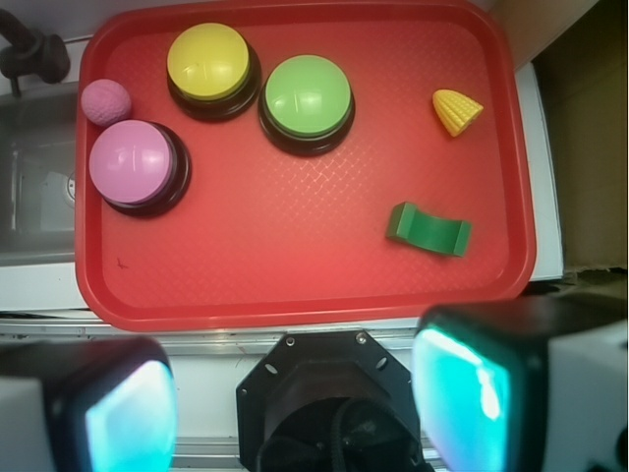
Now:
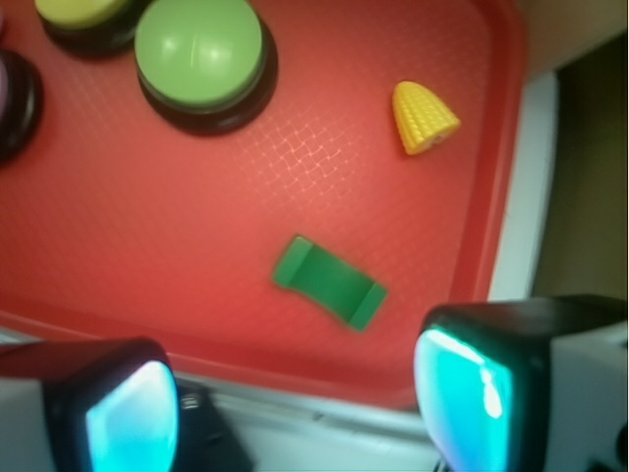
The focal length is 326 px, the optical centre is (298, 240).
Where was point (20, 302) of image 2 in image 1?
[205, 307]
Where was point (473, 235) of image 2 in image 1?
[510, 179]
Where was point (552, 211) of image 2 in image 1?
[556, 152]
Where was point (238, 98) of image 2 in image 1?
[340, 125]
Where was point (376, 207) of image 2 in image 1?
[442, 177]
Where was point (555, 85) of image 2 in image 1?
[532, 67]
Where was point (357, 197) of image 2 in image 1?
[427, 173]
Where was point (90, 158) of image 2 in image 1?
[238, 189]
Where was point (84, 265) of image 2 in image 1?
[251, 266]
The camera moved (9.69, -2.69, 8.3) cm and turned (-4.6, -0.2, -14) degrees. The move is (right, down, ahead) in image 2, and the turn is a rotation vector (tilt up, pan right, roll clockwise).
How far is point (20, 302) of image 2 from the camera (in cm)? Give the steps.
In image 1: (205, 307)
Lens distortion: too large to triangulate
Estimated depth ≈ 20.0 cm
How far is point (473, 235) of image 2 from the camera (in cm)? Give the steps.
In image 1: (510, 179)
Lens distortion: too large to triangulate
Estimated depth ≈ 20.3 cm
